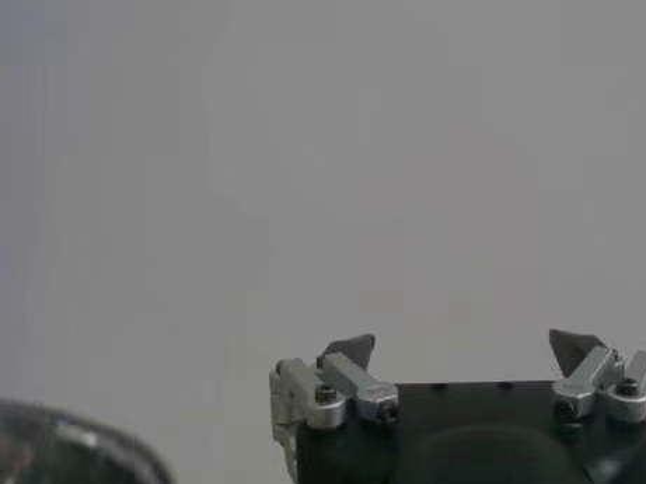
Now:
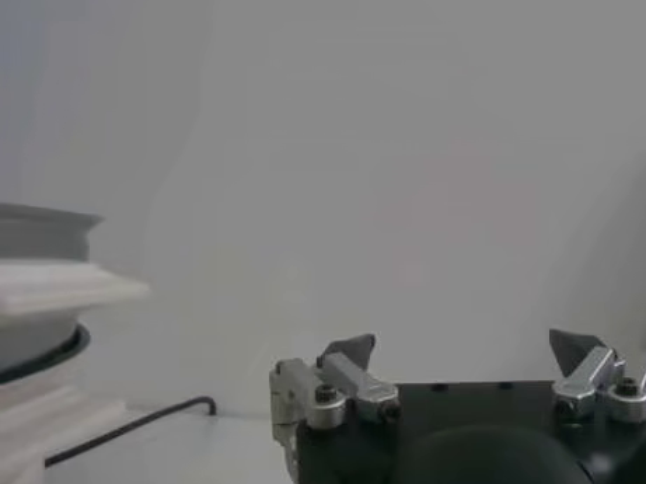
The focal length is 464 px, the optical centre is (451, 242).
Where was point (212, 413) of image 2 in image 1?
out of view
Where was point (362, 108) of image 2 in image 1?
[535, 261]
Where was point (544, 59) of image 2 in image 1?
out of view
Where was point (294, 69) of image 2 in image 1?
[458, 218]
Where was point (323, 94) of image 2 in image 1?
[489, 246]
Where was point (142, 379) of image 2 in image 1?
out of view
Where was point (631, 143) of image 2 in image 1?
out of view
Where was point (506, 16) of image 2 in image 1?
out of view
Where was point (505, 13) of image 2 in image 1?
out of view
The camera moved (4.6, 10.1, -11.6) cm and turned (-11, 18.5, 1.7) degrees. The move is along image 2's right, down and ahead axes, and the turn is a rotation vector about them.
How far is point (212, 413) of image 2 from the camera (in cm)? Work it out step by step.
In image 1: out of view, so can't triangulate
Depth ≈ 55.7 cm
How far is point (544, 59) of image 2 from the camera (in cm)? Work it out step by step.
In image 1: out of view, so can't triangulate
Depth ≈ 67.5 cm
